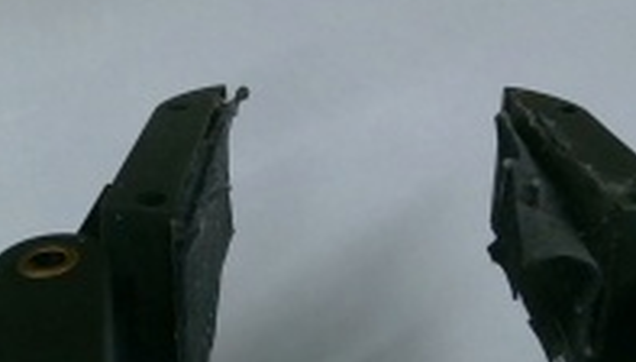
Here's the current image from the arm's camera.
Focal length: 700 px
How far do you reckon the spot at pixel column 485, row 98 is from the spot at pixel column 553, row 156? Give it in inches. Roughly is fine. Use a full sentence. The direct distance between the spot at pixel column 485, row 98 and the spot at pixel column 553, row 156 works out to 4 inches.
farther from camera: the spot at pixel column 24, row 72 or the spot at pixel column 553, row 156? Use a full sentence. Ranking the spot at pixel column 24, row 72 and the spot at pixel column 553, row 156 by depth, the farther comes out as the spot at pixel column 24, row 72.
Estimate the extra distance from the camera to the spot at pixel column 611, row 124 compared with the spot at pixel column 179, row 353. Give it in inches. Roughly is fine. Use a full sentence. Relative to the camera, the spot at pixel column 611, row 124 is deeper than the spot at pixel column 179, row 353 by 4 inches.
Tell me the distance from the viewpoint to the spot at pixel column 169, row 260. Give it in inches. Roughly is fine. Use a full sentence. The camera's distance to the spot at pixel column 169, row 260 comes out to 3 inches.
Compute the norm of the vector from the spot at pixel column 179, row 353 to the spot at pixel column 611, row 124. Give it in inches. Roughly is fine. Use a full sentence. The spot at pixel column 179, row 353 and the spot at pixel column 611, row 124 are 6 inches apart.
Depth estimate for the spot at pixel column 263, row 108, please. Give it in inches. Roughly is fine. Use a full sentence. Measured from the camera, the spot at pixel column 263, row 108 is 7 inches away.
